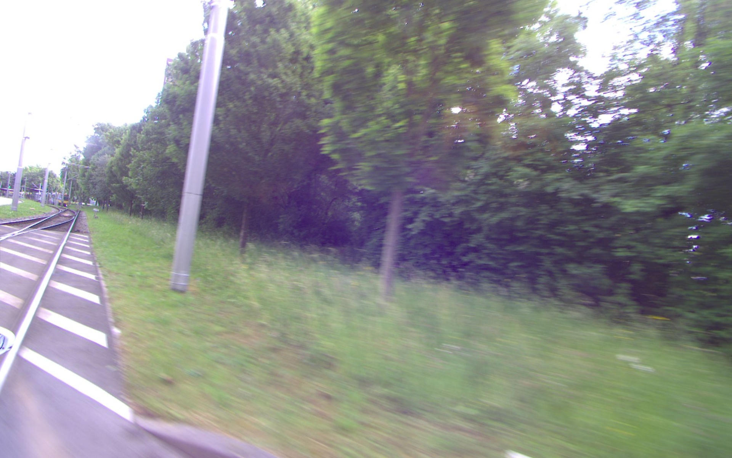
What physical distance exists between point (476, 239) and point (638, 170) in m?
4.24

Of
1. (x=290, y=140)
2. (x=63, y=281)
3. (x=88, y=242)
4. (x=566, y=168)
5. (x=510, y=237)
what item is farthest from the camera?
(x=88, y=242)

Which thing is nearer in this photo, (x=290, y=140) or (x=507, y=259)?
(x=507, y=259)

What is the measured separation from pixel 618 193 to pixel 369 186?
597 cm

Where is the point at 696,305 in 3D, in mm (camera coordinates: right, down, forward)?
(6192, 1196, 7077)

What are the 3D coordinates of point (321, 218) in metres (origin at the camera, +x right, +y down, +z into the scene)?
(-2.99, -1.32, 24.68)

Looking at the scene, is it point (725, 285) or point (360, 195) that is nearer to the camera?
point (725, 285)

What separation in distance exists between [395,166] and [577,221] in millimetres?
5678

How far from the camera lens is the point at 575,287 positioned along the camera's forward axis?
886 cm

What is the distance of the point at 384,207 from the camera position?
47.0ft

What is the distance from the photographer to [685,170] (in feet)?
27.4

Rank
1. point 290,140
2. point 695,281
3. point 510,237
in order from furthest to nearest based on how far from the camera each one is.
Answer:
point 290,140
point 510,237
point 695,281

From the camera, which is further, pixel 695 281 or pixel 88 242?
pixel 88 242

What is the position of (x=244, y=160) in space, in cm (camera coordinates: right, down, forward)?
(-463, -286, 1416)

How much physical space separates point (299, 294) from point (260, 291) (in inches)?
43.6

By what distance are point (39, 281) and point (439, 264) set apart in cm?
994

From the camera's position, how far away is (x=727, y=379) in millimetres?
5444

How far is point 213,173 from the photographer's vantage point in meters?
13.2

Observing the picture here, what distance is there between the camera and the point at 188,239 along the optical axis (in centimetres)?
773

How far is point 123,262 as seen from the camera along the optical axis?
32.7 ft

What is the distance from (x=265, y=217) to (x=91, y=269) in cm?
1791

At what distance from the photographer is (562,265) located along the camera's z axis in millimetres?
10106

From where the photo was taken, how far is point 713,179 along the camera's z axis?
6.83m
